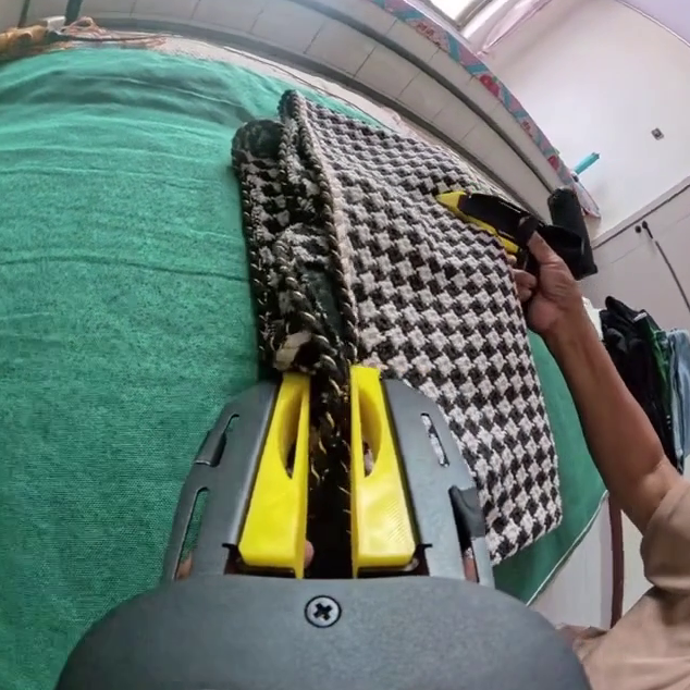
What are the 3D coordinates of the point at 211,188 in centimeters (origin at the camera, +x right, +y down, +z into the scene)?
(-10.4, -12.6, 21.4)

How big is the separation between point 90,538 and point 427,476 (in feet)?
0.458

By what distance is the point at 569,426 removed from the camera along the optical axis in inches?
15.73

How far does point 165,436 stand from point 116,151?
0.237 m

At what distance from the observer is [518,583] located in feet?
0.700

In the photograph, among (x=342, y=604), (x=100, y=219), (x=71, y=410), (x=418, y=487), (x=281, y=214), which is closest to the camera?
(x=342, y=604)

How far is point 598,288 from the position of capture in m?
1.953

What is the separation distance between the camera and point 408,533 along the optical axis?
0.206ft

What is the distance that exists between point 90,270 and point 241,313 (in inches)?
3.79

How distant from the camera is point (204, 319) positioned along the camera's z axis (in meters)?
0.164

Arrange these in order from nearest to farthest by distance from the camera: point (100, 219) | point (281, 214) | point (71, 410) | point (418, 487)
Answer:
1. point (418, 487)
2. point (71, 410)
3. point (100, 219)
4. point (281, 214)

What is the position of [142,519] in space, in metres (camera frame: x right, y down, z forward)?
(-0.090, 0.075, 0.102)

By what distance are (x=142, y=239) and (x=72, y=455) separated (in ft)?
0.439

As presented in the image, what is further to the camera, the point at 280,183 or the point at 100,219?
the point at 280,183

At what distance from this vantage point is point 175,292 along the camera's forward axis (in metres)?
0.162

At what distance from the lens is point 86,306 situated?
12.9 centimetres

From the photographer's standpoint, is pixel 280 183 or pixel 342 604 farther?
pixel 280 183

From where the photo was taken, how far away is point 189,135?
0.773ft

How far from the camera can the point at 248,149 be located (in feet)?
0.762

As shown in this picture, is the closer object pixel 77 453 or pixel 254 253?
pixel 77 453

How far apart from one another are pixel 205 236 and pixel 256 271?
1.84 inches

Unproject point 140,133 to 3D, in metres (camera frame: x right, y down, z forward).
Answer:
(-0.181, -0.198, 0.205)

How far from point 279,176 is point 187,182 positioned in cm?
7.3
